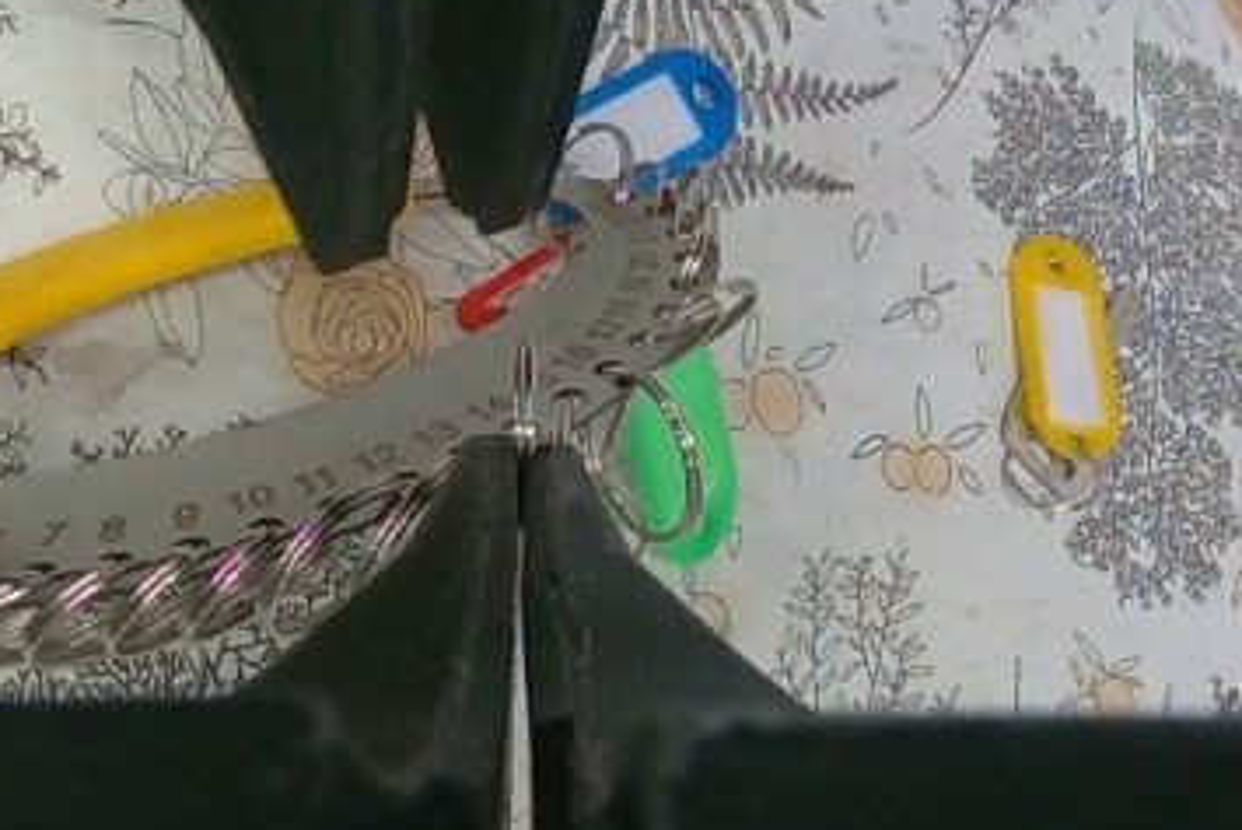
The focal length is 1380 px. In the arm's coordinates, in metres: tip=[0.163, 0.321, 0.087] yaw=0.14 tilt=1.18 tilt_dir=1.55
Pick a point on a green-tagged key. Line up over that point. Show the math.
Green-tagged key: at (722, 481)
Spot straight below the gripper: (346, 550)
Gap right in the picture ≈ 0.069 m
Gap up in the picture ≈ 0.016 m
Picture right, in the arm's axes = (cos(yaw), sin(yaw)) = (cos(0.14), sin(0.14)) = (0.990, 0.140)
Picture up, in the arm's axes = (-sin(yaw), cos(yaw)) = (-0.140, 0.990)
Move = gap right × picture right + gap up × picture up = 0.069 × (0.990, 0.140) + 0.016 × (-0.140, 0.990) = (0.066, 0.026) m
Goal = tip + move = (0.163, 0.321) + (0.066, 0.026) = (0.229, 0.347) m
Distance to move = √(0.066² + 0.026²) = 0.071 m
Already lined up (within 0.02 m)? 0.071 ≥ 0.02, so no
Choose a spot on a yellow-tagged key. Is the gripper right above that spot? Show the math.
Yellow-tagged key: at (1065, 351)
Spot straight below the gripper: (346, 550)
Gap right in the picture ≈ 0.149 m
Gap up in the picture ≈ 0.046 m
Picture right, in the arm's axes = (cos(yaw), sin(yaw)) = (cos(0.14), sin(0.14)) = (0.990, 0.140)
Picture up, in the arm's axes = (-sin(yaw), cos(yaw)) = (-0.140, 0.990)
Move = gap right × picture right + gap up × picture up = 0.149 × (0.990, 0.140) + 0.046 × (-0.140, 0.990) = (0.141, 0.066) m
Goal = tip + move = (0.163, 0.321) + (0.141, 0.066) = (0.304, 0.387) m
Distance to move = √(0.141² + 0.066²) = 0.156 m
Lined up (within 0.02 m)? 0.156 ≥ 0.02, so no
